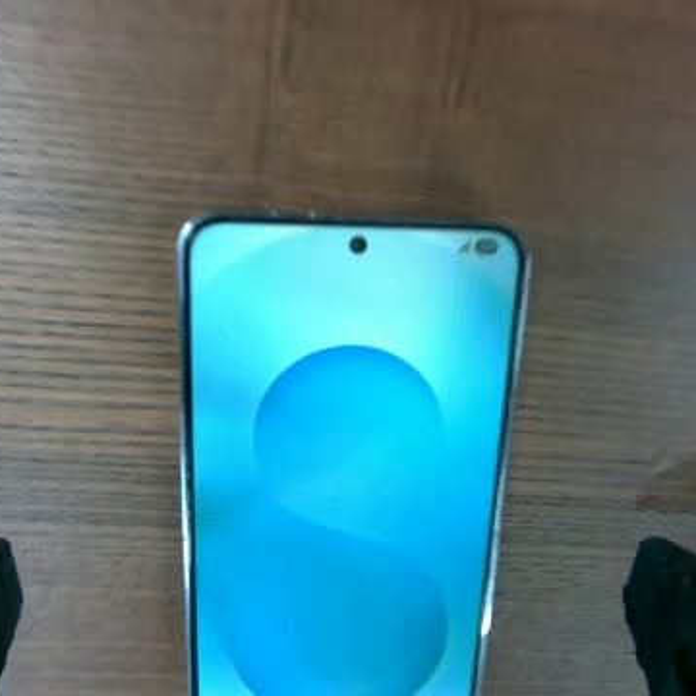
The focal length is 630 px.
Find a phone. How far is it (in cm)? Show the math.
Location: (354, 318)
Endpoints: (182, 456), (505, 456)
Size in pixels = 505 − 182 = 323 px
True size ≈ 7.0 cm
Depth = focal length × true size ÷ size in pixels = 630 × 7.0 ÷ 323 = 13.7 cm
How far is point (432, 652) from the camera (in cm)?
14.6
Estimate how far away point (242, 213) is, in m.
0.124
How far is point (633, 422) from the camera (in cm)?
14.8
